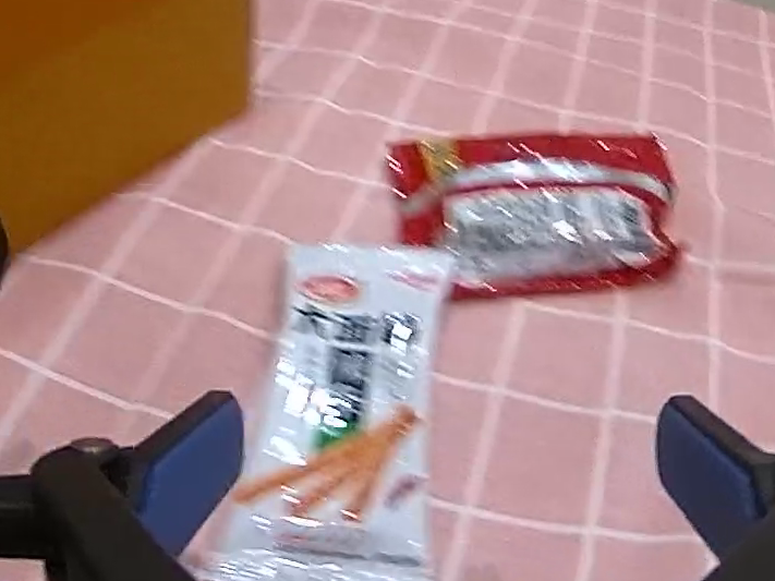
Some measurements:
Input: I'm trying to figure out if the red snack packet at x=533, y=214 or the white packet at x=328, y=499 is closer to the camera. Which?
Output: The white packet
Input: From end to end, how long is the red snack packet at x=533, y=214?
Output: Approximately 4.4 inches
